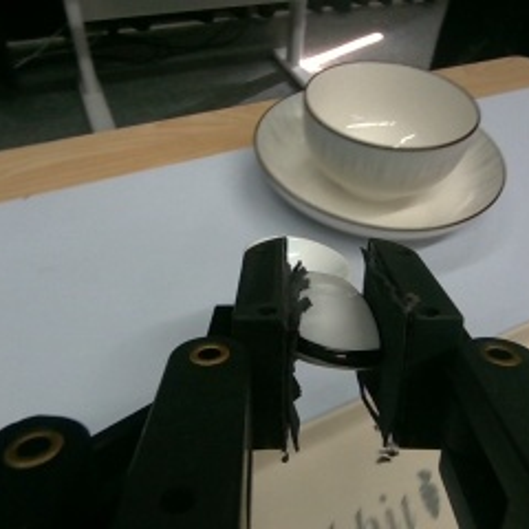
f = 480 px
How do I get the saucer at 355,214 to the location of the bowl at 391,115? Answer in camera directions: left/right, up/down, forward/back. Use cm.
3.3 cm to the right / 7.8 cm up / 4.0 cm forward.
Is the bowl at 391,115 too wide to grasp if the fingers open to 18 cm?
No.
